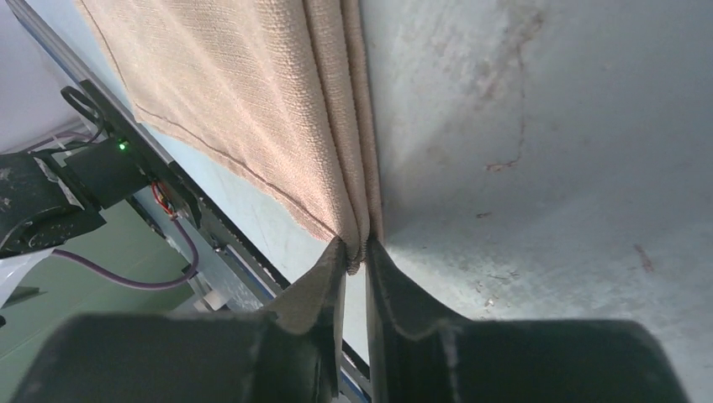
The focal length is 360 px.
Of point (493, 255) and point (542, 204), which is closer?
point (542, 204)

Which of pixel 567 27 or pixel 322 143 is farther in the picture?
pixel 322 143

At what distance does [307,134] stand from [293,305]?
0.183 ft

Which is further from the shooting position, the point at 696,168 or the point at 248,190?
the point at 248,190

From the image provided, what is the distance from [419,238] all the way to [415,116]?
4.9 cm

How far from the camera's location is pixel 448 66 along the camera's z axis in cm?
8.2

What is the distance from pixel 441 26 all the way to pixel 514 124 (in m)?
0.026

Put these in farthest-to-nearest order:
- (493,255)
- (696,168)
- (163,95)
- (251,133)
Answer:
1. (163,95)
2. (251,133)
3. (493,255)
4. (696,168)

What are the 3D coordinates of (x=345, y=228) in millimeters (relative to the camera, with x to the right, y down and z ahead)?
(-5, 10, 132)

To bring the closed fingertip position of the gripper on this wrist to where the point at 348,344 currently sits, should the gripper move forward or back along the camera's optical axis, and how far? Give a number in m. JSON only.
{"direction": "forward", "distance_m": 0.133}

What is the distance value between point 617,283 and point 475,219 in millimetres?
37

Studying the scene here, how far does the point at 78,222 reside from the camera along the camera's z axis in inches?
13.57

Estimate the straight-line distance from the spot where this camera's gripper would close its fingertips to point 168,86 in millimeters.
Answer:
155

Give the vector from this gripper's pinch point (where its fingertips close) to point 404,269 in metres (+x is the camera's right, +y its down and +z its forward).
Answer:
(0.020, 0.012, 0.002)

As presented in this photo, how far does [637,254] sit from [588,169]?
0.022 meters

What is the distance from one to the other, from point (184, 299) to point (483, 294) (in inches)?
76.95

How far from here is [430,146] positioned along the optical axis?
100mm

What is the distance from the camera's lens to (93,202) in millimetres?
358

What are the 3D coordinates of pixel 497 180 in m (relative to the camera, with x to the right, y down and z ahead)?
(0.034, -0.005, 0.091)

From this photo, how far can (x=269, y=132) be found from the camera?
151 mm

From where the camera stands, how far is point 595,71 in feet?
0.203

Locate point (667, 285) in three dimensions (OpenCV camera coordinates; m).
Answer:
(0.065, 0.018, 0.075)

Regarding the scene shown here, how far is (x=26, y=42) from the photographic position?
1.701 ft

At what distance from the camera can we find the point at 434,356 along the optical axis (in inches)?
1.23

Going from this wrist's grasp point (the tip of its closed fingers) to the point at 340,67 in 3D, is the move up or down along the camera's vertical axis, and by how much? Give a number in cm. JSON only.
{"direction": "up", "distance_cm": 5.3}

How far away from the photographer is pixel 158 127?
0.273m

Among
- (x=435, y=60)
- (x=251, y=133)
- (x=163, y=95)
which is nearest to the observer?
(x=435, y=60)
